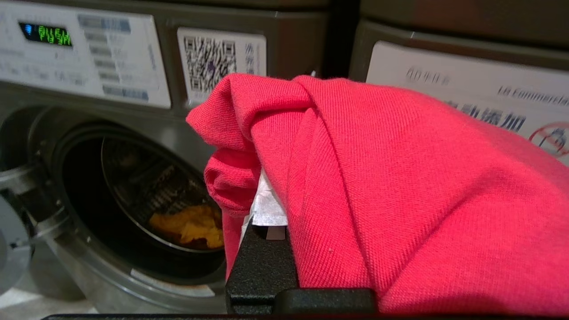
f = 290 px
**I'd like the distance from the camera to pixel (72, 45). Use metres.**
It's 0.346 m away.

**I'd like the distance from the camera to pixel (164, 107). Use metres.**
It's 0.367 m away.

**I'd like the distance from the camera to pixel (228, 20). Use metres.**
It's 0.291 m away.

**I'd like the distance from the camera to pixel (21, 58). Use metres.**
It's 0.375 m away.

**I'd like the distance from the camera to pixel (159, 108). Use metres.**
It's 0.370 m away.

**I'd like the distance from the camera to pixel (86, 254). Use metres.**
It's 0.750 m away.

